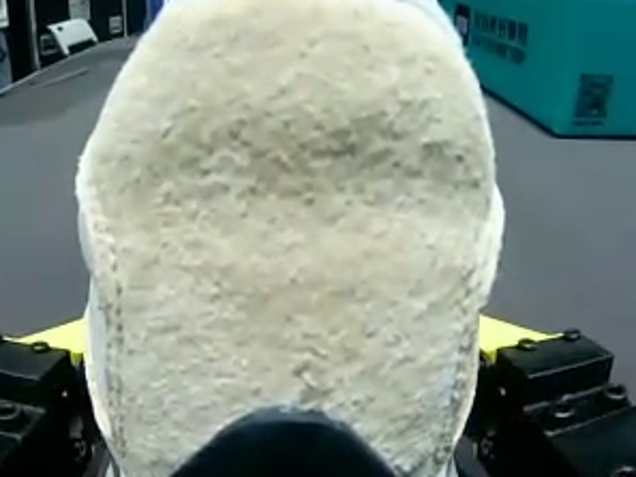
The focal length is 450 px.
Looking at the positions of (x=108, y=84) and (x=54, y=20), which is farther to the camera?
(x=54, y=20)

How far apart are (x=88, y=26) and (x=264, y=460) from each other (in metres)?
2.46

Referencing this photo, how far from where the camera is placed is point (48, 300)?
0.542 ft

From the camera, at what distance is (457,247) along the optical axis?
0.06 metres

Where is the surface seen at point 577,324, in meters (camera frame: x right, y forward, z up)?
(0.108, 0.166, -0.040)

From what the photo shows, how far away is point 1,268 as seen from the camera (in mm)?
178

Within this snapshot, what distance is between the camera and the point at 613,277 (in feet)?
0.63

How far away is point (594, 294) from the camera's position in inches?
7.19

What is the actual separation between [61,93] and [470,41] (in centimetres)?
52.0

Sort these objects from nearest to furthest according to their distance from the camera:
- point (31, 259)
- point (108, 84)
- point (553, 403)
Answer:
point (553, 403) → point (31, 259) → point (108, 84)

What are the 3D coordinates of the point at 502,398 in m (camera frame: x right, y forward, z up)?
(0.036, 0.080, -0.033)

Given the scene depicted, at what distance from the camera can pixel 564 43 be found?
336mm

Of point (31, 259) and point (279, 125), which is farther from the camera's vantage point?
point (31, 259)

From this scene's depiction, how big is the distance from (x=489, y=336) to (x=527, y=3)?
41.9 centimetres

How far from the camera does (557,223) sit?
0.24 metres

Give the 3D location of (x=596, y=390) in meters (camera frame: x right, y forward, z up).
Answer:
(0.053, 0.072, -0.031)

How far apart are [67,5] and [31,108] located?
187.6 cm

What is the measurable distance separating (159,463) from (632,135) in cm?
48.1

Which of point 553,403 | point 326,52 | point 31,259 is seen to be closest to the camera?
point 326,52

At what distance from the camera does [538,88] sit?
388 mm

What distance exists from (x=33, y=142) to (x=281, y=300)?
35.7 centimetres

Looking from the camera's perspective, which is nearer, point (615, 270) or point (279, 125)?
point (279, 125)

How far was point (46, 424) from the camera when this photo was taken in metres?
0.07
